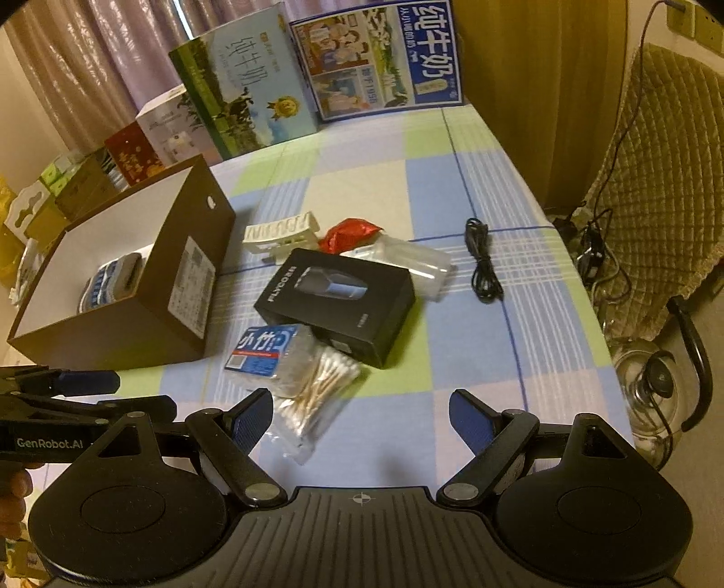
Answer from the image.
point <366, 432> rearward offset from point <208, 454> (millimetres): 192
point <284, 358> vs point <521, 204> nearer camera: point <284, 358>
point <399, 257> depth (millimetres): 325
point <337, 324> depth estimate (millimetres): 270
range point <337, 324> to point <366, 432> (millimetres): 90
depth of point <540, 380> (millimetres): 248
